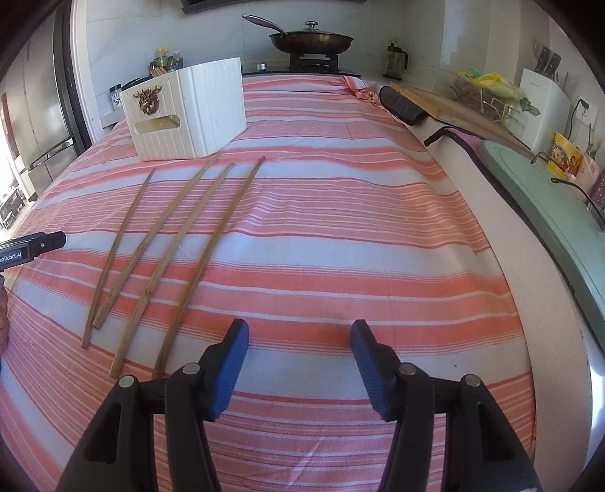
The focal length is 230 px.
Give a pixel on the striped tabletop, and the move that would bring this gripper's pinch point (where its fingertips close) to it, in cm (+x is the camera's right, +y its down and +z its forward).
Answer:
[340, 235], offset (3.0, -5.6, 3.8)

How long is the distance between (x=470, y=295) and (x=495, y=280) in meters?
0.035

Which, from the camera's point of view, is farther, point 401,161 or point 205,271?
point 401,161

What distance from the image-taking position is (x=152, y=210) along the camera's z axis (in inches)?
7.64

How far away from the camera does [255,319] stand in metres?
0.127

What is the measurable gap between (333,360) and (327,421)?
33mm

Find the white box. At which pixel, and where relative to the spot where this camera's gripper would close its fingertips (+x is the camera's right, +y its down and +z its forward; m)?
[189, 114], offset (-0.127, -0.207, 0.079)

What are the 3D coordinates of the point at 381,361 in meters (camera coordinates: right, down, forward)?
(0.032, 0.039, 0.080)

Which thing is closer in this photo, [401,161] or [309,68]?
[401,161]

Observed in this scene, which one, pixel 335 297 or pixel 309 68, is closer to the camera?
pixel 335 297

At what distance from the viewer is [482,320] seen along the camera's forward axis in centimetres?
11.2

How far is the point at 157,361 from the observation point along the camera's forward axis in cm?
10.6

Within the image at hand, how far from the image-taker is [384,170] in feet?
0.737

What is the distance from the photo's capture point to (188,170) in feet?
0.771

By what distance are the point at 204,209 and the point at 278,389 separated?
0.159 meters

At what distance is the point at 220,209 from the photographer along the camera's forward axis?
189mm

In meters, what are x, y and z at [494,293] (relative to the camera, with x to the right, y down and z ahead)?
(0.140, 0.023, 0.122)

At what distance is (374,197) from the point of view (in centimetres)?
19.6

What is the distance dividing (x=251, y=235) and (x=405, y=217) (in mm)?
127
